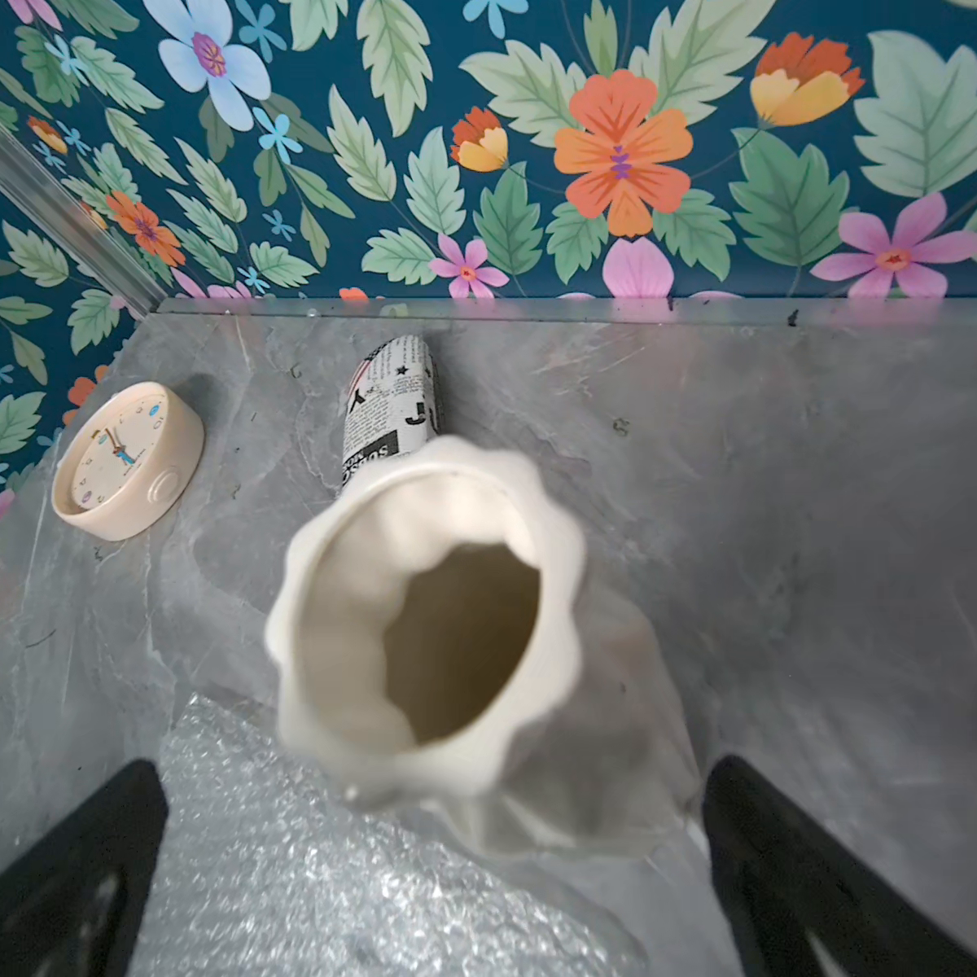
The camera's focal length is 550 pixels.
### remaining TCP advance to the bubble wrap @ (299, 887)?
8.1 cm ahead.

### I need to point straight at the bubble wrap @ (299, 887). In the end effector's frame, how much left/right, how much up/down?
It's 5.4 cm to the left and 17.7 cm down.

